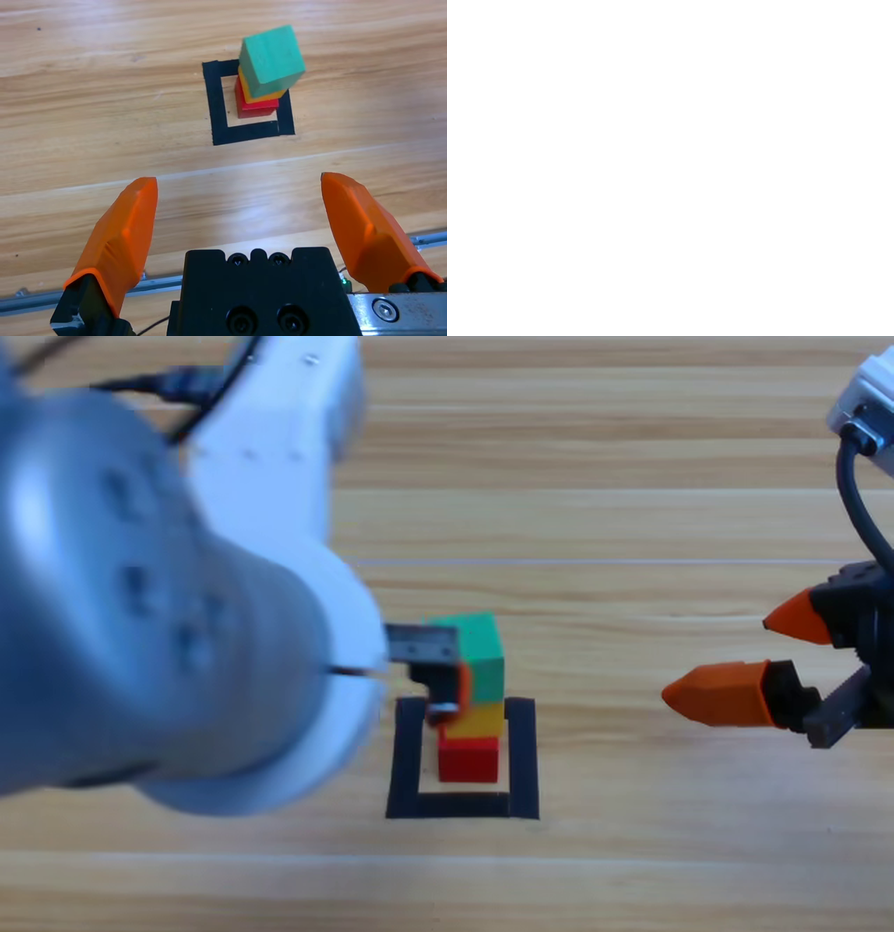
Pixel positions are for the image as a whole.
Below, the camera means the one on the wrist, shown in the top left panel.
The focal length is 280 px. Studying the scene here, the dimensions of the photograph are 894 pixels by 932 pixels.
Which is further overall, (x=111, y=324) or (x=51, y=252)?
(x=51, y=252)

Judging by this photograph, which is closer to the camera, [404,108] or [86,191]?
[86,191]

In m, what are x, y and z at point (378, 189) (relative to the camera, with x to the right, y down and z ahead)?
(0.195, 0.027, 0.345)

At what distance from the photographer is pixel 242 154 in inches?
13.26

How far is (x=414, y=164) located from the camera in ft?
1.150

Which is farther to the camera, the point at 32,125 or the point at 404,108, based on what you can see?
the point at 404,108

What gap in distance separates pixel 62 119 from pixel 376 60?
0.397 metres

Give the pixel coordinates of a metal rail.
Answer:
(40, 298)

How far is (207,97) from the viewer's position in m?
0.338

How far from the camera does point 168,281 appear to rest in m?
0.311

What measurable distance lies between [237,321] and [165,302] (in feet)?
0.958

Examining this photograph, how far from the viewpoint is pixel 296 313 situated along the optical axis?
0.214 feet

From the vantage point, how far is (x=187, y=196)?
330mm

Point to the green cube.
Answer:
(272,58)

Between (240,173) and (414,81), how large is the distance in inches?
10.19

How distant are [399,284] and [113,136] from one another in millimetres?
318

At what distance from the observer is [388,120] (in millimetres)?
351

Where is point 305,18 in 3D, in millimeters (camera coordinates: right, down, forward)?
(104, -191, 351)

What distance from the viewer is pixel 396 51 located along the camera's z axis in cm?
35.7
